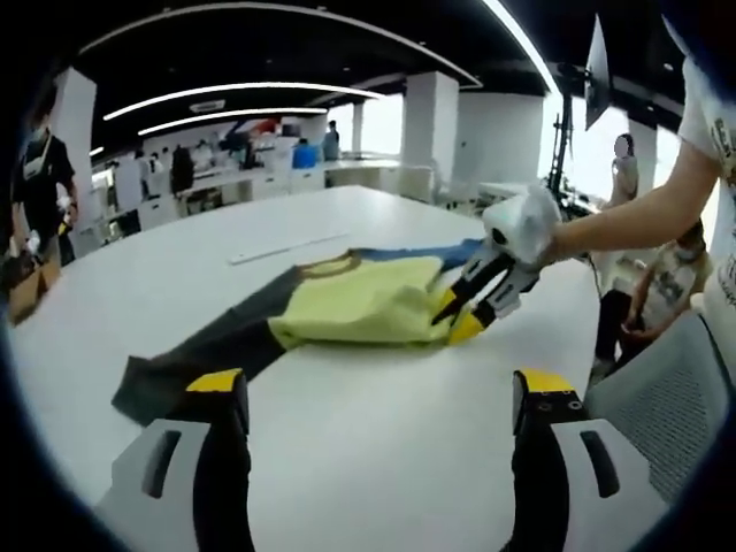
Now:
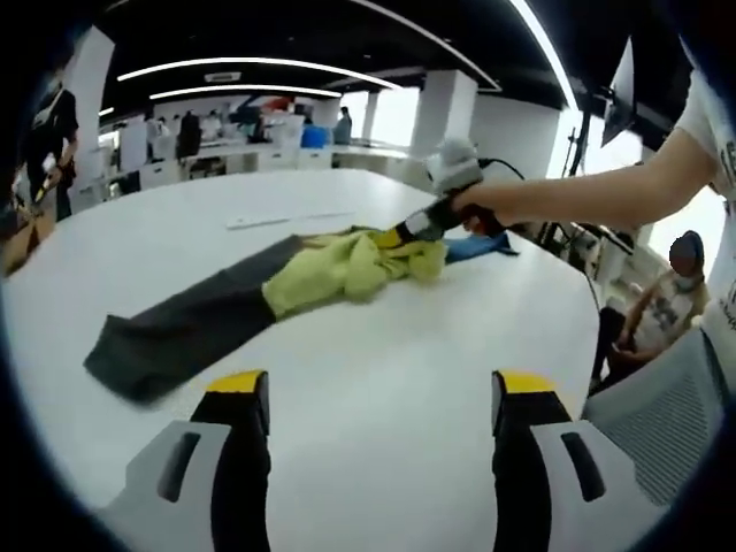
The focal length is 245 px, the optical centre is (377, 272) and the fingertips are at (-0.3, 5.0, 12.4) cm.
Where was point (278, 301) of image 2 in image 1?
[286, 335]
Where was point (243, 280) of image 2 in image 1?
[250, 316]
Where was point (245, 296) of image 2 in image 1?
[254, 331]
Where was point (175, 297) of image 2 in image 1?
[190, 338]
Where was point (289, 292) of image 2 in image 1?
[295, 324]
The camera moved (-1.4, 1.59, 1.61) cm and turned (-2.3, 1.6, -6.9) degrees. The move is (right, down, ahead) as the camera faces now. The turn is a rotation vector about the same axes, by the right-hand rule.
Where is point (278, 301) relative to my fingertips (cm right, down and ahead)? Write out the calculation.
In image 1: (286, 335)
Lens distortion: too large to triangulate
Estimated depth ≈ 23.5 cm
Right of the camera ≈ -10.1 cm
Down from the camera ≈ 3.0 cm
Offset = (right, down, depth) − fingertips = (-10.1, 3.0, 23.5) − (-0.3, 5.0, 12.4) = (-9.8, -2.0, 11.1) cm
Is that point where the fingertips would close? no
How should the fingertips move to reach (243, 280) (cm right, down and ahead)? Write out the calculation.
In image 1: (250, 316)
Lens distortion: too large to triangulate
Estimated depth ≈ 27.8 cm
Right of the camera ≈ -17.1 cm
Down from the camera ≈ 1.0 cm
Offset = (right, down, depth) − fingertips = (-17.1, 1.0, 27.8) − (-0.3, 5.0, 12.4) = (-16.8, -4.0, 15.4) cm
Is that point where the fingertips would close? no
